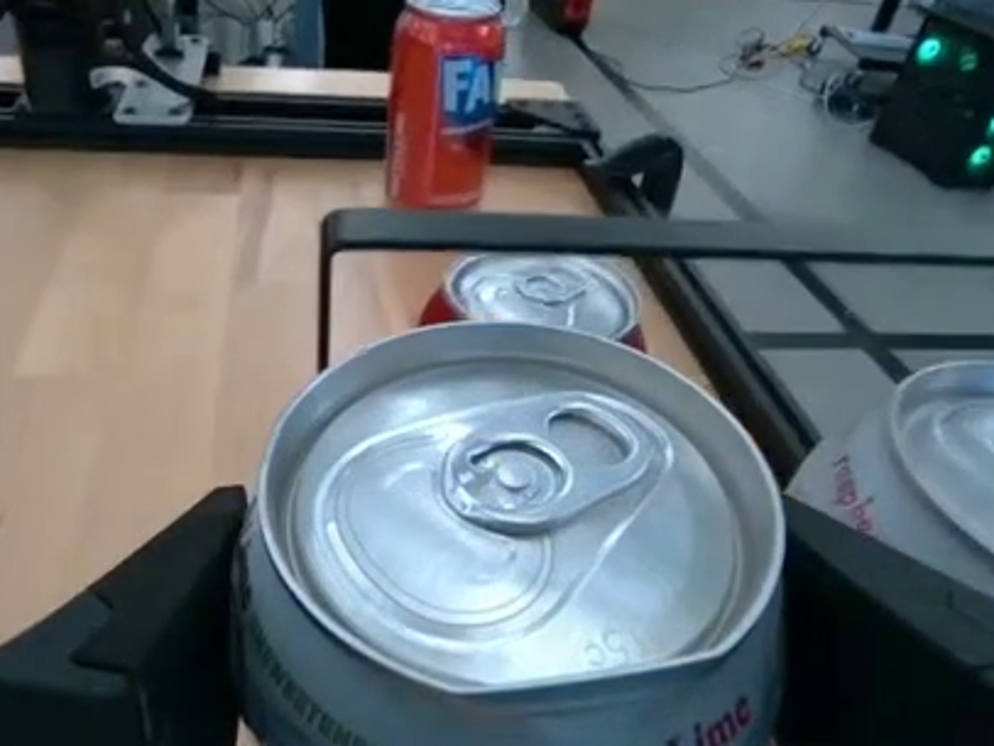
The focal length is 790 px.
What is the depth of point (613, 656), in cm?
7.3
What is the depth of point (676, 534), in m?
0.08
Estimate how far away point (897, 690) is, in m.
0.07
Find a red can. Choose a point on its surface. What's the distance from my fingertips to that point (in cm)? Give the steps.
Where the fingertips would meet: pixel (477, 538), depth: about 10.9 cm
Red can: pixel (446, 50), depth: about 43.5 cm
Forward = object depth - fingertip depth = 43.5 - 10.9 = 32.6 cm
Right of the fingertips: about 1.5 cm
Down from the fingertips: about -21.4 cm
Distance = sqrt(forward^2 + right^2 + down^2) = sqrt(32.6^2 + 1.5^2 + (-21.4)^2) = 39.0 cm
